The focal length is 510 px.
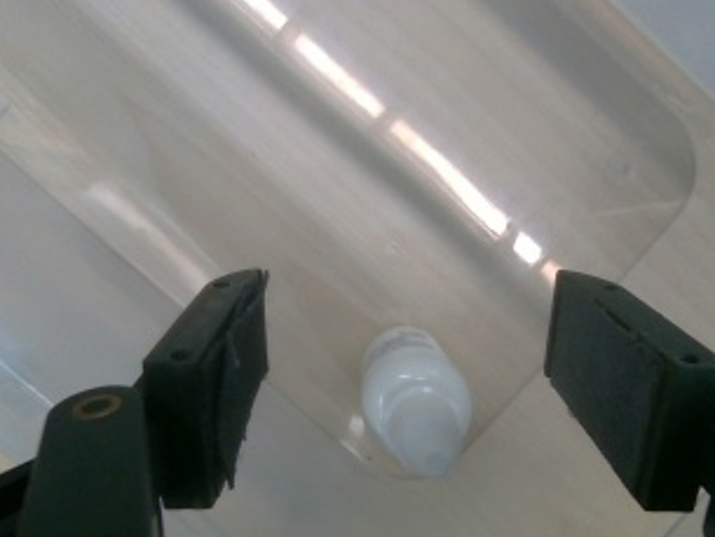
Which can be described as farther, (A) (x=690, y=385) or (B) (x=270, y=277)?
(B) (x=270, y=277)

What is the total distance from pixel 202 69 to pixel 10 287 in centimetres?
10.9

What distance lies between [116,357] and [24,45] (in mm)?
120

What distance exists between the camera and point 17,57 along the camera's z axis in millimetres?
187

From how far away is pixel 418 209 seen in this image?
7.53 inches

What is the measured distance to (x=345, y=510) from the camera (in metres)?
0.198

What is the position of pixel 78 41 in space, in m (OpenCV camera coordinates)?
(-0.102, -0.084, 0.187)

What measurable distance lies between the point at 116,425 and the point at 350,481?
0.496ft

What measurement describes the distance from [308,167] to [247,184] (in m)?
0.024

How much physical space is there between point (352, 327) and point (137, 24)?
137 millimetres

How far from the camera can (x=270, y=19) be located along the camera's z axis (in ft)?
0.612

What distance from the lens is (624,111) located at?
0.190 metres

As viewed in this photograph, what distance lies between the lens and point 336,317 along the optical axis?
0.193 metres

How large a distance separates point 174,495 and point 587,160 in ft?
0.587

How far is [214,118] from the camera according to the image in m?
0.189

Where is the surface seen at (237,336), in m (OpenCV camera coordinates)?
(-0.020, 0.011, 0.084)

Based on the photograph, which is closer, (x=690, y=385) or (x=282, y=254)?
(x=690, y=385)

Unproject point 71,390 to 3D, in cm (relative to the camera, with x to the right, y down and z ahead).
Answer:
(-10.9, 4.7, 19.4)

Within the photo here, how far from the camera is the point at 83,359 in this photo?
0.635 ft

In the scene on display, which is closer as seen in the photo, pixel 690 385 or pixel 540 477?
pixel 690 385

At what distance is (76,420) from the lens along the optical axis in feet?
0.208
